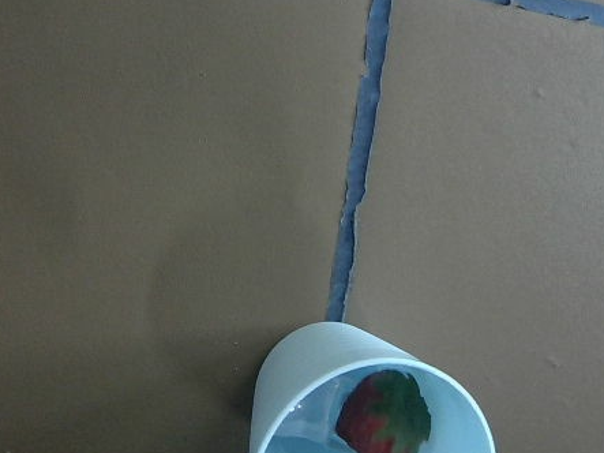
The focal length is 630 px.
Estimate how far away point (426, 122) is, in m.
0.28
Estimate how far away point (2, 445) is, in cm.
23.9
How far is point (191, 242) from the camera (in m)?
0.25
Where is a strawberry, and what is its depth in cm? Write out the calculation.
Pixel: (383, 420)
Edges: (359, 452), (416, 384)
Size in the image = sqrt((416 - 359)^2 + (452 - 384)^2) = 89 px
Physical size ≈ 3.5 cm
Distance from the camera = focal length * physical size / size in the image = 630 * 3.5 / 89 = 24.8 cm
